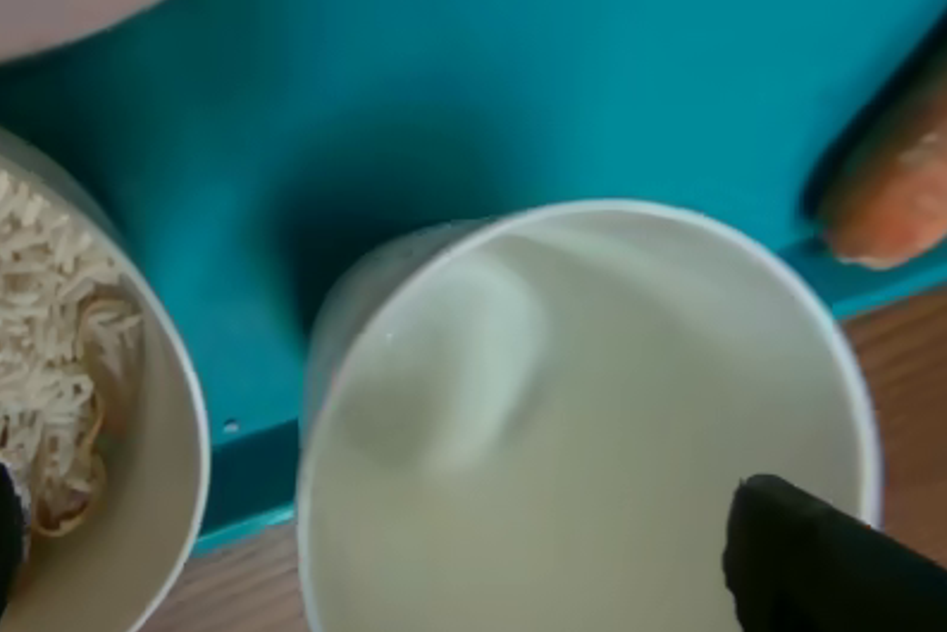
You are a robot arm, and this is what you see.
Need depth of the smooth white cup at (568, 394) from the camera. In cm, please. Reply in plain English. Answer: 17.0 cm from the camera.
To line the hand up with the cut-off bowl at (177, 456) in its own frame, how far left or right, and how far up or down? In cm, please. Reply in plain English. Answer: The alignment correction needed for the cut-off bowl at (177, 456) in the gripper frame is 3.5 cm to the left and 2.4 cm down.
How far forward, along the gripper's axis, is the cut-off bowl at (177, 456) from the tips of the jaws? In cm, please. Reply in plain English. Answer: Approximately 3.5 cm.
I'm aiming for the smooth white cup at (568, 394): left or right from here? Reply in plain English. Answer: Going by the photo, right.
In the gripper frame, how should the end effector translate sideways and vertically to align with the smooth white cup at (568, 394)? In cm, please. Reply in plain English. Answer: Move the gripper 4.3 cm to the right and 3.5 cm down.
